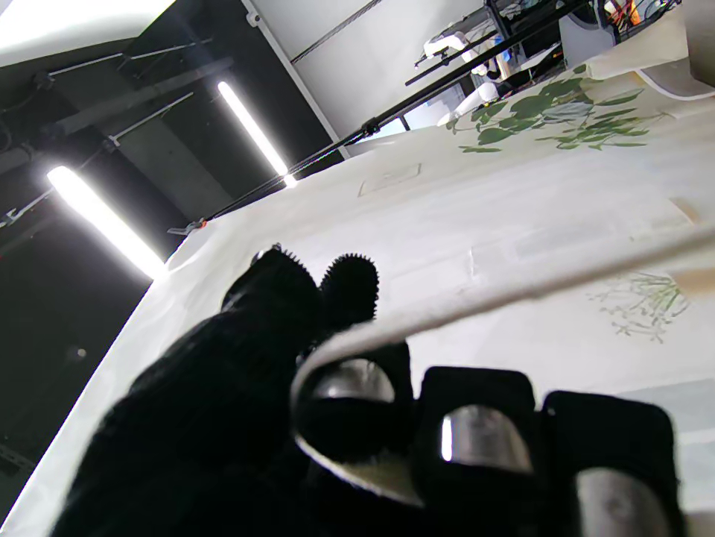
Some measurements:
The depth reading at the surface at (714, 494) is 0.20 meters.
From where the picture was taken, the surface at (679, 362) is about 0.26 meters away.
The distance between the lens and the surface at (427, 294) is 0.44 meters.
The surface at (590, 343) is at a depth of 0.30 meters.
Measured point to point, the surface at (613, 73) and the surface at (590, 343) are 0.61 meters apart.
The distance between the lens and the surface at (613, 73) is 0.69 meters.
